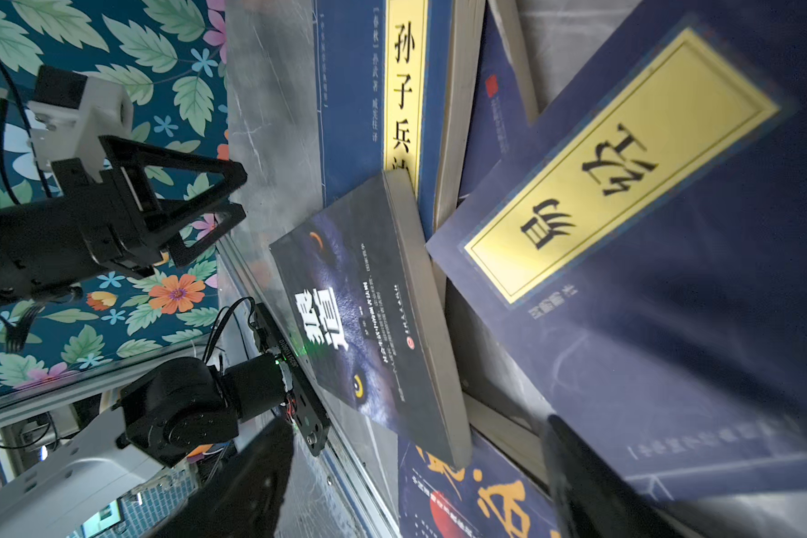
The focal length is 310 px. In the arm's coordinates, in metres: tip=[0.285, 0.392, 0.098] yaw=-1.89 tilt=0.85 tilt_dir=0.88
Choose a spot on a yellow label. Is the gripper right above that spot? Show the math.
Yellow label: pixel (690, 104)
Where the gripper would land: (512, 356)
Gap right in the picture: about 0.048 m
Gap up in the picture: about 0.091 m
Picture right, in the arm's axes = (cos(yaw), sin(yaw)) = (cos(-1.89), sin(-1.89)) = (-0.314, -0.949)
Picture up, in the arm's axes = (-sin(yaw), cos(yaw)) = (0.949, -0.314)
Move = gap right * picture right + gap up * picture up = 0.048 * (-0.314, -0.949) + 0.091 * (0.949, -0.314) = (0.071, -0.074) m
New position = tip + move = (0.285, 0.392) + (0.071, -0.074) = (0.356, 0.318) m
Length of the move = sqrt(0.071^2 + (-0.074)^2) = 0.103 m
Lined up (within 0.02 m)? 0.103 >= 0.02, so no
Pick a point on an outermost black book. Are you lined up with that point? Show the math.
Outermost black book: pixel (352, 261)
Where the gripper would land: (512, 356)
Gap right in the picture: about -0.099 m
Gap up in the picture: about 0.028 m
Picture right, in the arm's axes = (cos(yaw), sin(yaw)) = (cos(-1.89), sin(-1.89)) = (-0.314, -0.949)
Picture up, in the arm's axes = (-sin(yaw), cos(yaw)) = (0.949, -0.314)
Move = gap right * picture right + gap up * picture up = -0.099 * (-0.314, -0.949) + 0.028 * (0.949, -0.314) = (0.058, 0.085) m
New position = tip + move = (0.285, 0.392) + (0.058, 0.085) = (0.343, 0.477) m
Length of the move = sqrt(0.058^2 + 0.085^2) = 0.103 m
Lined up (within 0.02 m)? 0.103 >= 0.02, so no
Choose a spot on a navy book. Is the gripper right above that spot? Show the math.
Navy book: pixel (633, 249)
Where the gripper would land: (512, 356)
Gap right in the picture: about 0.038 m
Gap up in the picture: about 0.050 m
Picture right, in the arm's axes = (cos(yaw), sin(yaw)) = (cos(-1.89), sin(-1.89)) = (-0.314, -0.949)
Picture up, in the arm's axes = (-sin(yaw), cos(yaw)) = (0.949, -0.314)
Move = gap right * picture right + gap up * picture up = 0.038 * (-0.314, -0.949) + 0.050 * (0.949, -0.314) = (0.036, -0.052) m
New position = tip + move = (0.285, 0.392) + (0.036, -0.052) = (0.321, 0.340) m
Length of the move = sqrt(0.036^2 + (-0.052)^2) = 0.063 m
Lined up (within 0.02 m)? 0.063 >= 0.02, so no
